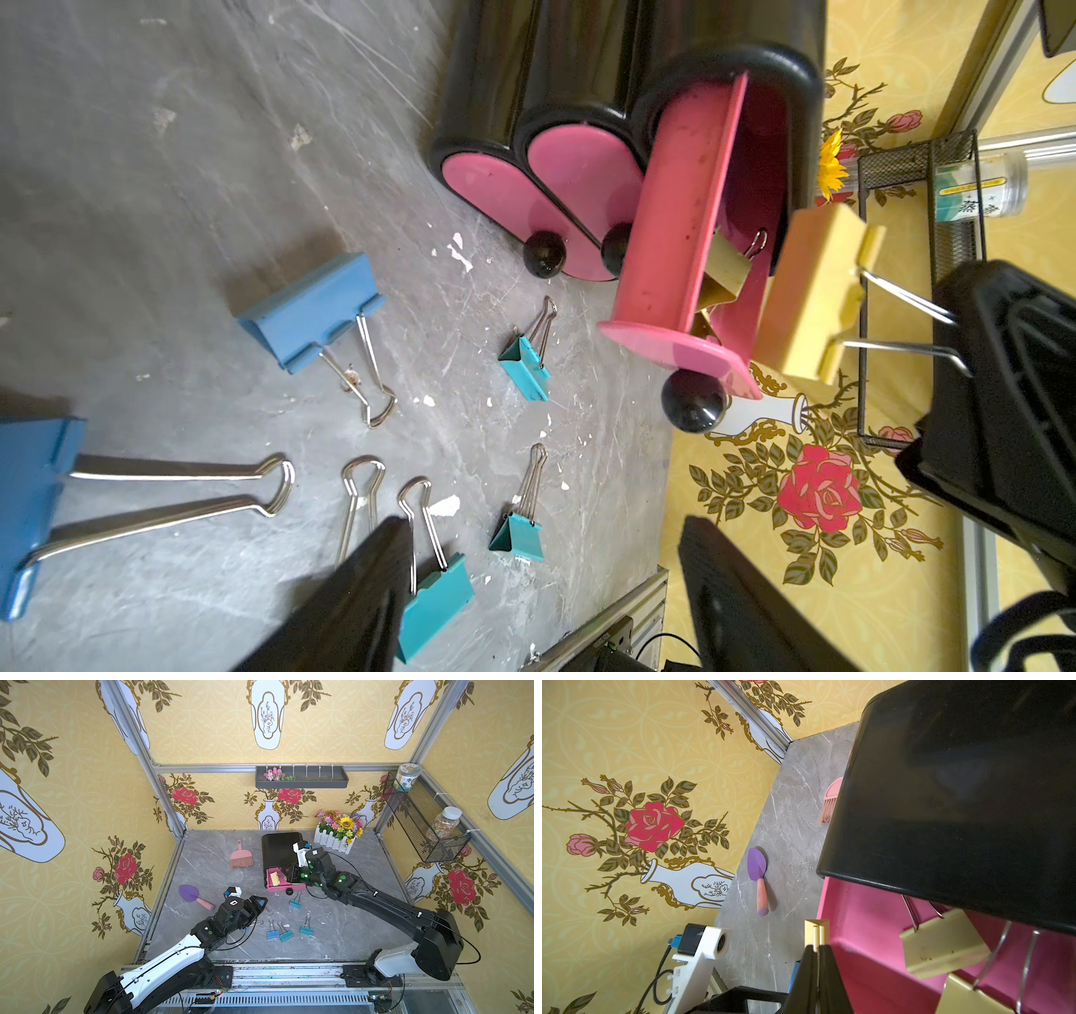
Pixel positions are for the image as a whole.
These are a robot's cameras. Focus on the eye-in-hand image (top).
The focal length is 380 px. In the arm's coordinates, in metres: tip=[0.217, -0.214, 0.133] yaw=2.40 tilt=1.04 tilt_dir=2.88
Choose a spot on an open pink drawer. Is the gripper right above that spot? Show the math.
Open pink drawer: pixel (671, 232)
Going straight down, the gripper lands at: (298, 439)
Gap right in the picture ≈ 0.054 m
Gap up in the picture ≈ 0.078 m
Picture right, in the arm's axes = (cos(yaw), sin(yaw)) = (cos(2.40), sin(2.40)) = (-0.737, 0.675)
Picture up, in the arm's axes = (-sin(yaw), cos(yaw)) = (-0.675, -0.737)
Move = gap right * picture right + gap up * picture up = 0.054 * (-0.737, 0.675) + 0.078 * (-0.675, -0.737) = (-0.092, -0.021) m
Goal = tip + move = (0.217, -0.214) + (-0.092, -0.021) = (0.125, -0.235) m
Length of the move = sqrt((-0.092)^2 + (-0.021)^2) = 0.094 m
Lined up (within 0.02 m)? 0.094 >= 0.02, so no
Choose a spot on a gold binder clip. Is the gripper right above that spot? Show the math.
Gold binder clip: pixel (816, 292)
Going straight down, the gripper lands at: (298, 439)
Gap right in the picture ≈ 0.079 m
Gap up in the picture ≈ 0.059 m
Picture right, in the arm's axes = (cos(yaw), sin(yaw)) = (cos(2.40), sin(2.40)) = (-0.737, 0.675)
Picture up, in the arm's axes = (-sin(yaw), cos(yaw)) = (-0.675, -0.737)
Move = gap right * picture right + gap up * picture up = 0.079 * (-0.737, 0.675) + 0.059 * (-0.675, -0.737) = (-0.098, 0.010) m
Goal = tip + move = (0.217, -0.214) + (-0.098, 0.010) = (0.119, -0.204) m
Length of the move = sqrt((-0.098)^2 + 0.010^2) = 0.099 m
Lined up (within 0.02 m)? 0.099 >= 0.02, so no
